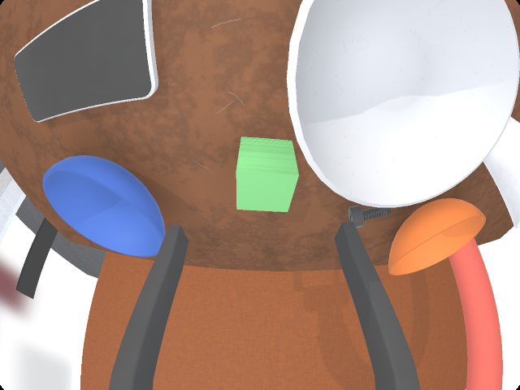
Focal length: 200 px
### In the approach direction, what's the distance between the fingertips and the phone?
Around 52 millimetres

### Where's the bolt relative to the claw, left or right?
Right

### On which side, left or right, of the fingers is the bowl at pixel (104,205)?
Left

